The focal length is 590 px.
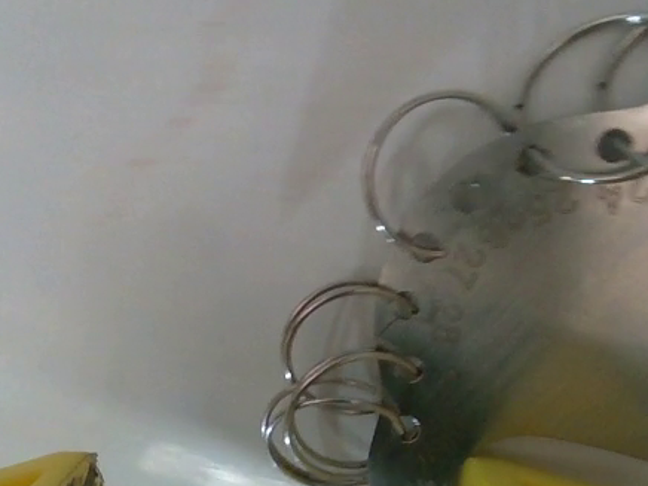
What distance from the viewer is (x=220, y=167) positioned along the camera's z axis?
0.10 metres

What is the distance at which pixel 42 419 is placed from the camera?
0.12 meters

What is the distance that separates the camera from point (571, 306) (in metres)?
0.08

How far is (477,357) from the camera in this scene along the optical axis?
8.8 cm

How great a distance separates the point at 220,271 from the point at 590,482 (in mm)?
67

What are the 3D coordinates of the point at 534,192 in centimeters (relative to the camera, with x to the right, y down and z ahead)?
(2.9, -0.7, 8.4)

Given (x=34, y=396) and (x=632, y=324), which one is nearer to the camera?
(x=632, y=324)

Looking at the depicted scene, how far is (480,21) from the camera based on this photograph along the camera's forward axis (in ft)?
0.29

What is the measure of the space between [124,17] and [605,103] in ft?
0.26

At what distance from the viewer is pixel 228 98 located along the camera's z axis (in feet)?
0.33

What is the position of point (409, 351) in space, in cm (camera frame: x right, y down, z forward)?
(1.3, 1.7, 9.0)

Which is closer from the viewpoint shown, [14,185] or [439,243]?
[439,243]

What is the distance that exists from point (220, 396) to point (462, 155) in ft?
0.19

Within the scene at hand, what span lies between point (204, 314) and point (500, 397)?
0.169 feet

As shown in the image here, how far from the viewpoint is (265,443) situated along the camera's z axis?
0.10m

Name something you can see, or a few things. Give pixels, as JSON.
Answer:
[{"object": "metal keyring", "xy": [571, 289]}]

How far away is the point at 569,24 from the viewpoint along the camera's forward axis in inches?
3.40
